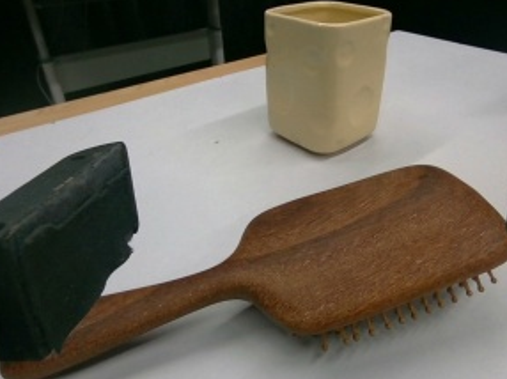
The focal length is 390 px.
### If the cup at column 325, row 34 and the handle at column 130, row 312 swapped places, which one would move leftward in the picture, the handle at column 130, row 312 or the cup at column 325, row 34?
the cup

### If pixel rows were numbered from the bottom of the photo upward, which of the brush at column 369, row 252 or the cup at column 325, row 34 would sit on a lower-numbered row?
the brush

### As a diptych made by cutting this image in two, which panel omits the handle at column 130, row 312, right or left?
right

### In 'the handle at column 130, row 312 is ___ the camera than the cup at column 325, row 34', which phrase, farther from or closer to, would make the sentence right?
closer to

